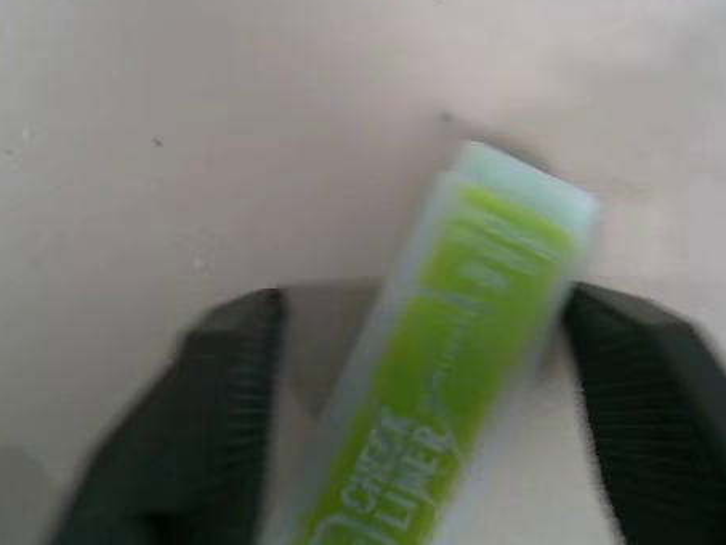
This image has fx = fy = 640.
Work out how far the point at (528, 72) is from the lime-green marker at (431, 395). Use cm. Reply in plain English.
My estimate is 6 cm.
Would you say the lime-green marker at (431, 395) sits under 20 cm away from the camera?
yep
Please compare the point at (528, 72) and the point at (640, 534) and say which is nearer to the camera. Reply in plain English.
Closer: the point at (640, 534)
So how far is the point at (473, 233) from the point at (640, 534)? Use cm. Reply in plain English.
Roughly 4 cm in a straight line.
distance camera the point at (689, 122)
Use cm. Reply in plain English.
About 10 cm.
